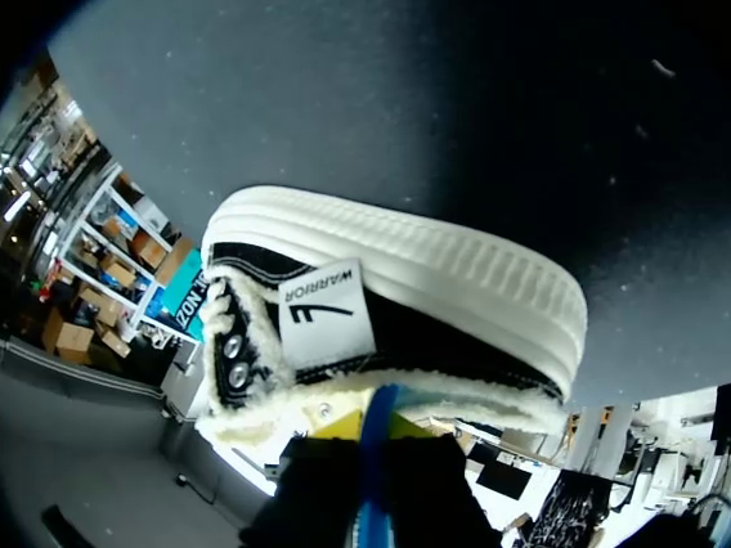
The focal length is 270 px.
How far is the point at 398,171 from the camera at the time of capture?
0.087 m

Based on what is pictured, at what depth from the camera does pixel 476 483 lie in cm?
209.4

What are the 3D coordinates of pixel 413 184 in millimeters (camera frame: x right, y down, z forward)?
(16, -31, 88)

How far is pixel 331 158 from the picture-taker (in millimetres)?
97

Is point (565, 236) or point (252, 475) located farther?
point (252, 475)

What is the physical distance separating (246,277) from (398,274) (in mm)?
81

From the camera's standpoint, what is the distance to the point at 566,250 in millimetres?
70

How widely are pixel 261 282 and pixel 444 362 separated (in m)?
0.093

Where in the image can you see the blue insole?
(376,452)

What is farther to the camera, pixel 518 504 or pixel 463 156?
pixel 518 504

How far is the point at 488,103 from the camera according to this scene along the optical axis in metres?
0.050

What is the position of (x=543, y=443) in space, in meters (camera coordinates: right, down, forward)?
(2.105, 1.903, 2.175)

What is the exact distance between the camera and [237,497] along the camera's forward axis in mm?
2437

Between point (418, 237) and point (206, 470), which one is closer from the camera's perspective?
point (418, 237)

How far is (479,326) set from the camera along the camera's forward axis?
82 millimetres

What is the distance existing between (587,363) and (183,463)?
15.601 ft

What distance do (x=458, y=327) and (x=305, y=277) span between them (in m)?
0.063

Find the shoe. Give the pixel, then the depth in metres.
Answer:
(391, 299), 0.097 metres

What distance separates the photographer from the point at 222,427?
0.098m
